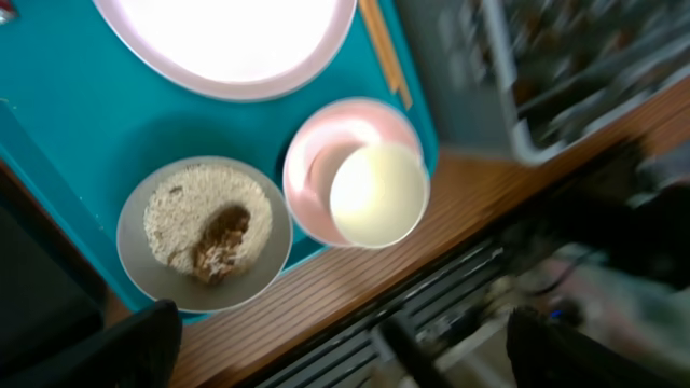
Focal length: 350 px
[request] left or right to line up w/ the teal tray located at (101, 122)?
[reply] The answer is left.
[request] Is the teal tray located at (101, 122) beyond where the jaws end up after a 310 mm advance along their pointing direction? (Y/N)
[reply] N
